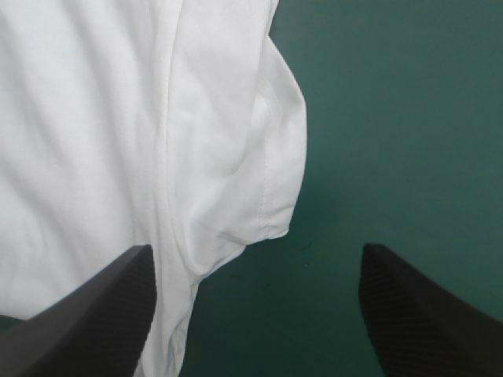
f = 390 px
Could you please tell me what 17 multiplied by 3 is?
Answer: 51
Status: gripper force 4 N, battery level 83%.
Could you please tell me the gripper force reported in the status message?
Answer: 4 N
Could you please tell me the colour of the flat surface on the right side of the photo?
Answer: The surface is dark green.
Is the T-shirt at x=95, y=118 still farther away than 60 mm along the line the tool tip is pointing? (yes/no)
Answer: Yes
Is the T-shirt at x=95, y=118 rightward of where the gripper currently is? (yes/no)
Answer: No
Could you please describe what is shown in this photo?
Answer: A white, wrinkled piece of cloth, possibly a garment, lies on a dark green surface and fills much of the left side. Two dark, rounded gripper fingers reach in from the bottom edge. The right side of the surface is mostly empty.
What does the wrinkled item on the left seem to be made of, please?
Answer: It seems to be made of soft woven or knitted fabric.
